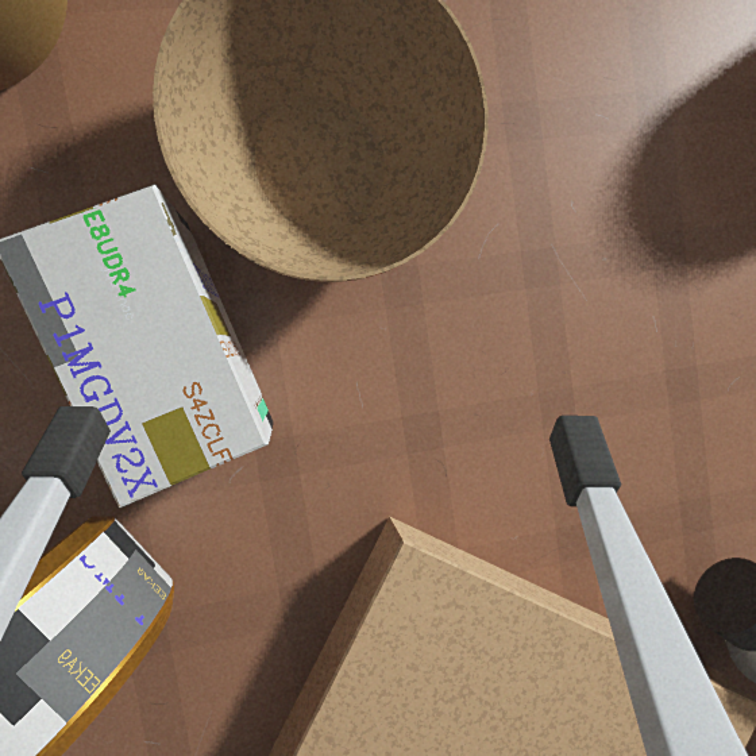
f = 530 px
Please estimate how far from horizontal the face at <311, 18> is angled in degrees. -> Around 59°
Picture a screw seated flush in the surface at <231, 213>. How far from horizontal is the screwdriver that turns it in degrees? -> Around 34°
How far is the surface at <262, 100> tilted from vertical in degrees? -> Around 49°
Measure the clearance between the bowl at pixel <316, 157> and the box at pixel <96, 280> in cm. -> Around 0.5 centimetres
